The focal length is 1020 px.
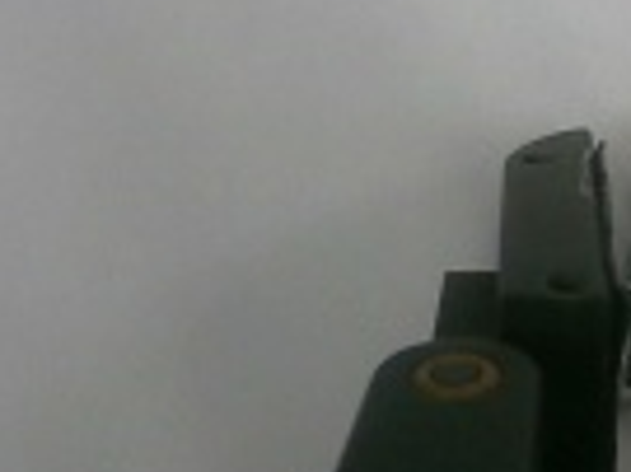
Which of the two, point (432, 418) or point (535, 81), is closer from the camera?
point (432, 418)

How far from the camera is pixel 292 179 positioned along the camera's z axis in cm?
11.6

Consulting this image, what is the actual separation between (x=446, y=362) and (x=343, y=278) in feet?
0.134

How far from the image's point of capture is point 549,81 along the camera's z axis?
0.108 metres

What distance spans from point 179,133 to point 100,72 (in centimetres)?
1.1

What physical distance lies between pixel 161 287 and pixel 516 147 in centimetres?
4.2

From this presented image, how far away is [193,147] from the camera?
119 millimetres

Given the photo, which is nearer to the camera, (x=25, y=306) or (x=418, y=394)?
(x=418, y=394)

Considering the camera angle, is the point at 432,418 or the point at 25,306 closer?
the point at 432,418

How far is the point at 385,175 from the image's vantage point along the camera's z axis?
0.113 metres

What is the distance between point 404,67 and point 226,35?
0.066 feet

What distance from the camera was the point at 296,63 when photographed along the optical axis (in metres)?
0.116

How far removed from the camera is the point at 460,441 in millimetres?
65

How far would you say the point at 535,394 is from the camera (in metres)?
0.069

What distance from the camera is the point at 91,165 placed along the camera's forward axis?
122mm

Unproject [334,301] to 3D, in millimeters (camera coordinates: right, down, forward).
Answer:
(3, 7, 114)

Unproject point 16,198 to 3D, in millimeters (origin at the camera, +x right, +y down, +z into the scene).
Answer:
(-32, -4, 125)

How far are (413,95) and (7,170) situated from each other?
47 mm

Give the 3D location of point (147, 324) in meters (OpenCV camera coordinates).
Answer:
(-0.018, 0.010, 0.120)

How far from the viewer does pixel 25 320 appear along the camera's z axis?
0.124m
